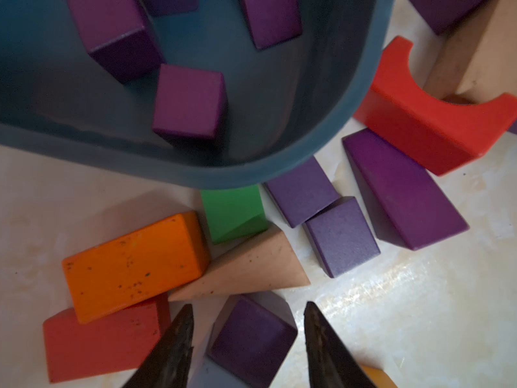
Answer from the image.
Suppose someone at the camera is told the orange block @ 158,257 is leftward of the purple brick @ 425,219. Were they told the truth?
A) no
B) yes
B)
Would a hand coming straight in from the left edge of the frame pass the purple brick @ 425,219's horizontal position before reaching the orange block @ 158,257's?
A) yes
B) no
B)
To crop the purple brick @ 425,219 out of the photo while keeping the red arch block @ 442,134, which edge should you trim from: bottom or top?
A) top
B) bottom
B)
